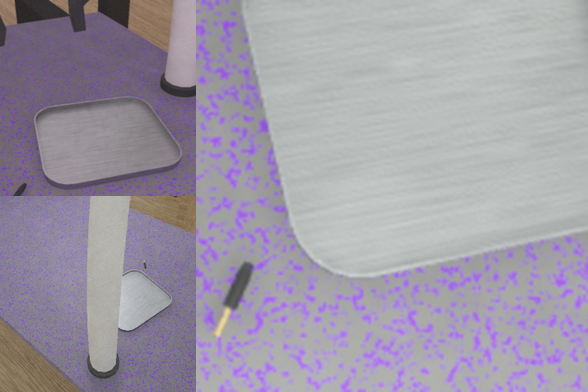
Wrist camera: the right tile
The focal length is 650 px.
Prompt: Range to the plug at [234, 296] in m? Round it.
Response: 0.37 metres

Prompt: From where this photo was taken, how far away is the tray at [436, 91] in m? Round it.
Response: 0.42 metres

Prompt: Give me the range from the camera to pixel [307, 21]. In m, please. Round it.
Response: 0.41 metres

Prompt: Please report the distance between the lens and pixel [576, 186]. In m, please. Round it.
Response: 0.43 metres

